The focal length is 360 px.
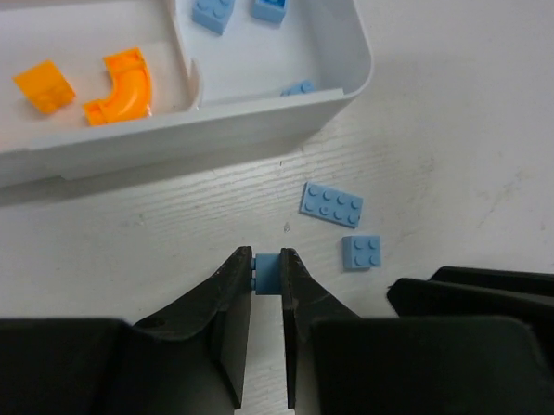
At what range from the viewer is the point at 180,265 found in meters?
0.17

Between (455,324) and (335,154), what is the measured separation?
0.16 m

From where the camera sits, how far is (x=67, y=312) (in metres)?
0.15

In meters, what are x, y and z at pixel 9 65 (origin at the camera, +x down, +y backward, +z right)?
(-0.060, -0.155, -0.112)

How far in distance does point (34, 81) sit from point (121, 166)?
44 millimetres

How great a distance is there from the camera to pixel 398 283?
14.4cm

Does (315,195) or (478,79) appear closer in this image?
(315,195)

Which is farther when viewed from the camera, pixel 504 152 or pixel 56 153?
pixel 504 152

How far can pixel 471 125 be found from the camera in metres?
0.22

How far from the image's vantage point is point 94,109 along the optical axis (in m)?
0.15

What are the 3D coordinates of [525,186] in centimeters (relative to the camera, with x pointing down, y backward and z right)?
(-1.3, -22.1, 15.5)

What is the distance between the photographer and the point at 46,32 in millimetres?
161

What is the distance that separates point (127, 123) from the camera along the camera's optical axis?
0.12m

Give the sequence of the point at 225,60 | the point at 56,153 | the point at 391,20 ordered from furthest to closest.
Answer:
the point at 391,20
the point at 225,60
the point at 56,153

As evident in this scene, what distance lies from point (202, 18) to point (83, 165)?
9.0cm

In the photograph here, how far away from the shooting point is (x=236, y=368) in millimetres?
94

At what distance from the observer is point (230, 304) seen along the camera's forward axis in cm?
8.7

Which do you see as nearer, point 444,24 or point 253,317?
point 253,317

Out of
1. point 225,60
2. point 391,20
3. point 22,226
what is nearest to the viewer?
point 22,226

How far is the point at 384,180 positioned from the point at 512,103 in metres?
0.11

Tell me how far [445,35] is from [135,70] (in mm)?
182

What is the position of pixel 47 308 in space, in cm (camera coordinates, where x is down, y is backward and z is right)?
(4.2, -15.0, -9.5)

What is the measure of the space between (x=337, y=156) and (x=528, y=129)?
0.447 feet
